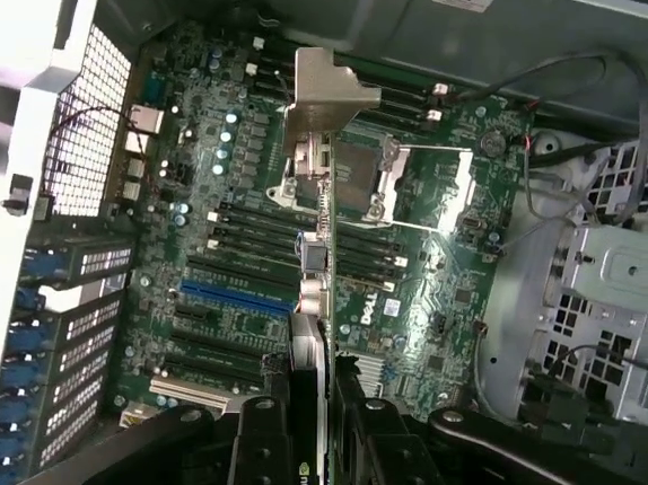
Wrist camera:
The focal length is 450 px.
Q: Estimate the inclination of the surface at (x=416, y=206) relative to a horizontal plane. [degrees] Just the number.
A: 2
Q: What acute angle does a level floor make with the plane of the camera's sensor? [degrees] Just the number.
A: 5
